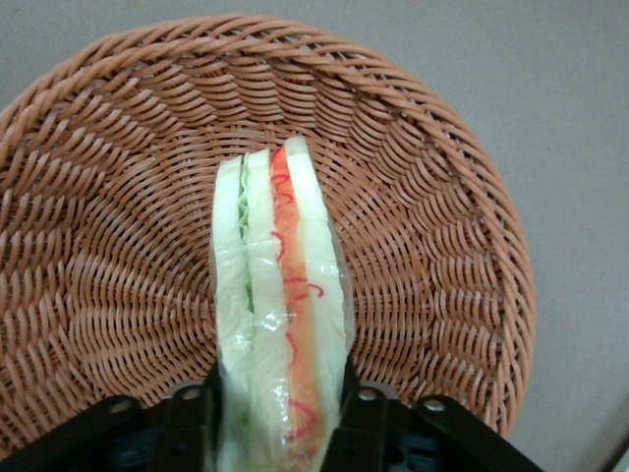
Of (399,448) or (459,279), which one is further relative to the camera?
(459,279)

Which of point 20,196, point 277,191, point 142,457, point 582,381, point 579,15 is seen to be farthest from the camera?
point 582,381

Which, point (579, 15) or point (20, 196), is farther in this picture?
point (579, 15)

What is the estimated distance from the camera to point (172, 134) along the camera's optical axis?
0.692 ft

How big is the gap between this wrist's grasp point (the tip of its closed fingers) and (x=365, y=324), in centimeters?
7.5

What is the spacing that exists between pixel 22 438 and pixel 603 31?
39.9cm

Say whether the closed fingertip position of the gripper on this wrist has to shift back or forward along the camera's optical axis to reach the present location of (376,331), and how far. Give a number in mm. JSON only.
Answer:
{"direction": "forward", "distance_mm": 64}

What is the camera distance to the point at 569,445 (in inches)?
10.01

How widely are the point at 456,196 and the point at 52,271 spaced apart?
0.226 m

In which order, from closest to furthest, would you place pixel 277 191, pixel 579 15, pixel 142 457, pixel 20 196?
pixel 142 457 → pixel 277 191 → pixel 20 196 → pixel 579 15

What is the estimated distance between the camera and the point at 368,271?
222mm

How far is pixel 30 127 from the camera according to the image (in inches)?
6.76

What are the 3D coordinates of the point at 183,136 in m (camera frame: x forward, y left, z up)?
(0.213, 0.075, 0.059)

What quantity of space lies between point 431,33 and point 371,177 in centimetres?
9.3

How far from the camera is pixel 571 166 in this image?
23.3 centimetres

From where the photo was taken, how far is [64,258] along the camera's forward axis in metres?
0.221

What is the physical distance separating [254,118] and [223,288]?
0.357 ft

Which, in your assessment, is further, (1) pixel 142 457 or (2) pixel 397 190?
(2) pixel 397 190

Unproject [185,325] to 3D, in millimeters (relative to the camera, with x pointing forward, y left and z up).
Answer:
(230, 80, -51)

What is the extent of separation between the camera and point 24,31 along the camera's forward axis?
0.220 metres

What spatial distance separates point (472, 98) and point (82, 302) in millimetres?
264

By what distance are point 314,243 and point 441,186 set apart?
82 mm

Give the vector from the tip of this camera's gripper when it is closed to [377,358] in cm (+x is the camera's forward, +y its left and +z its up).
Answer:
(6.6, -4.9, -1.8)

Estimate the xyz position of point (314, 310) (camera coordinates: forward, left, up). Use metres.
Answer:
(0.138, 0.001, -0.025)

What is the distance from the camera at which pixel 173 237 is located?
22.2 cm

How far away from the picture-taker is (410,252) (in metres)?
0.224

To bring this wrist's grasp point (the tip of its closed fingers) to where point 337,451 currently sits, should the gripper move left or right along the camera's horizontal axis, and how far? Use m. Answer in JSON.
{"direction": "right", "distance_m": 0.017}
